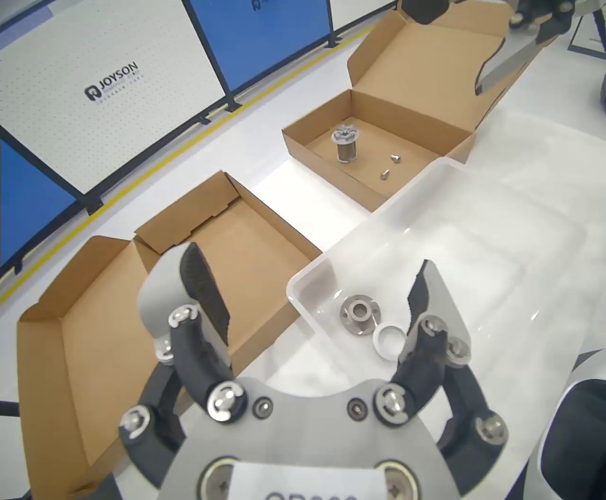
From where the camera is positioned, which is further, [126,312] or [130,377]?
[126,312]

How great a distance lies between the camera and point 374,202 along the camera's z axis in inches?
15.25

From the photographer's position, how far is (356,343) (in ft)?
0.997

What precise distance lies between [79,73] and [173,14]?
746mm

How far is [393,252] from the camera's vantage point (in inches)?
14.12

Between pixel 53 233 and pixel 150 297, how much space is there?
239.6 centimetres

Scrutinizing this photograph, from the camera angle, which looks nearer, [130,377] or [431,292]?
[431,292]

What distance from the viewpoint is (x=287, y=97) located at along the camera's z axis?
191.8 cm

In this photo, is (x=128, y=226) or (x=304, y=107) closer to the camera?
(x=128, y=226)

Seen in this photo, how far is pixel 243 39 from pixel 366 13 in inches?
52.35

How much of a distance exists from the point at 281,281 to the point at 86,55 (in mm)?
2001

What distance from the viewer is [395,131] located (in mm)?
502

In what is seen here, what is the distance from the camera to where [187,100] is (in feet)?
6.064

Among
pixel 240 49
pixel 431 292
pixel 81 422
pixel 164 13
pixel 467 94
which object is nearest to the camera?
pixel 431 292

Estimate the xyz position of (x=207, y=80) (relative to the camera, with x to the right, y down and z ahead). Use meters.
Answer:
(-0.790, -1.451, 1.853)

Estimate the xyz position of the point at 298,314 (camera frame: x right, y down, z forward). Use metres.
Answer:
(-0.003, 0.092, 0.331)

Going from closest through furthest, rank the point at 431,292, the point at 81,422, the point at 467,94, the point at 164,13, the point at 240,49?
the point at 431,292
the point at 81,422
the point at 467,94
the point at 164,13
the point at 240,49

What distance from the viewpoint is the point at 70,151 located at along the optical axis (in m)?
1.456

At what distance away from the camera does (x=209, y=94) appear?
194.5cm

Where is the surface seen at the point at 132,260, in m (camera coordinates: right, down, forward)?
(-0.294, 0.017, 0.387)

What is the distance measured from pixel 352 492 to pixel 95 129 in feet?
7.424

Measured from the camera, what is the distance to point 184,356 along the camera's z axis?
2.89 inches

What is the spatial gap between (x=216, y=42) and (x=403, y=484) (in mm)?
2480
